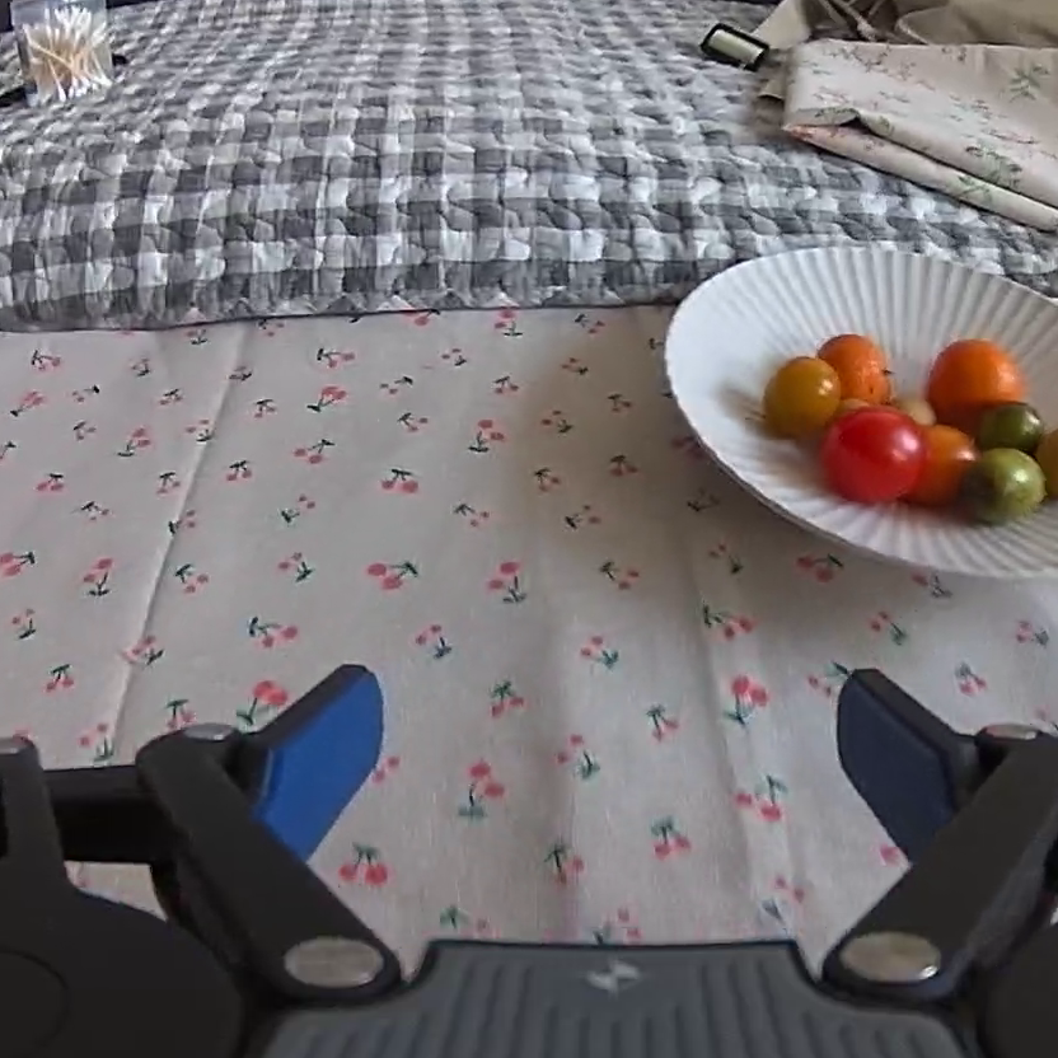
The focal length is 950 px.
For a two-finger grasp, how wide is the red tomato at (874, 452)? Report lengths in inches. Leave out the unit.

1.5

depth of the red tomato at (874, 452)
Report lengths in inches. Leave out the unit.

12.8

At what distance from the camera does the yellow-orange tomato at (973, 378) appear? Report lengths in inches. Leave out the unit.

14.5

